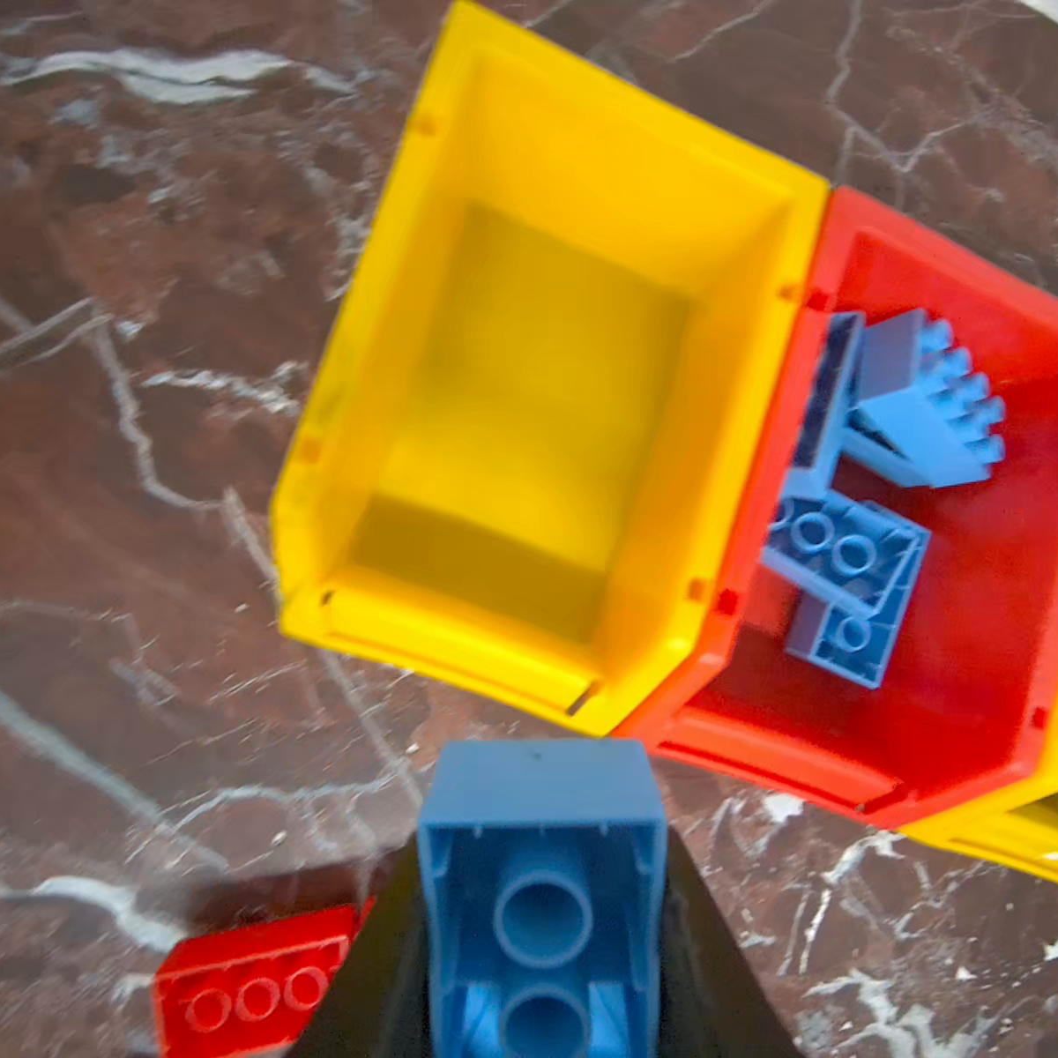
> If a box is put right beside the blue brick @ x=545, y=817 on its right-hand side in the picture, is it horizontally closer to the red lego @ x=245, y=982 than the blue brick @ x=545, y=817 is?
No
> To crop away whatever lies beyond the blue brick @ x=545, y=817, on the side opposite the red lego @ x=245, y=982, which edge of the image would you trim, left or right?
Right
